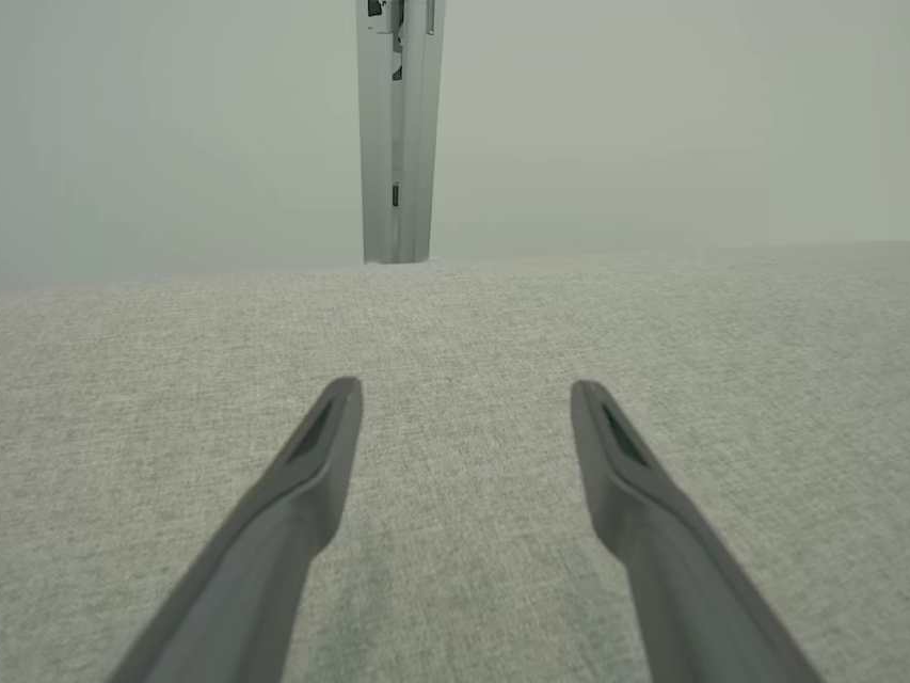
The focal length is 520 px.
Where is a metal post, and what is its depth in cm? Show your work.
Location: (399, 128)
Edge pixels: (360, 132), (436, 132)
Size in the image = 436 − 360 = 76 px
Real size ≈ 7.8 cm
Depth = focal length × real size ÷ size in the image = 520 × 7.8 ÷ 76 = 53.4 cm
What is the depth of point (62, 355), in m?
0.183
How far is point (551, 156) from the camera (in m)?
0.585
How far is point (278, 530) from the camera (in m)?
0.072
